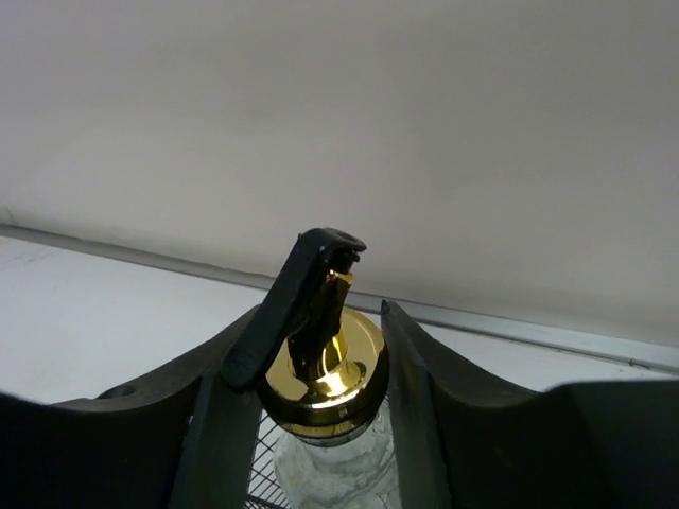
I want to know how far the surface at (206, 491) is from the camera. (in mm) 80
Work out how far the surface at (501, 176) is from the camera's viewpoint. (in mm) 300
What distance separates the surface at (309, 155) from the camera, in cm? 34.6
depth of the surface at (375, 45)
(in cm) 25.4
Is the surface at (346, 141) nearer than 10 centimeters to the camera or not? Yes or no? No
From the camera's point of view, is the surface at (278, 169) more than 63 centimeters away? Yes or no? No
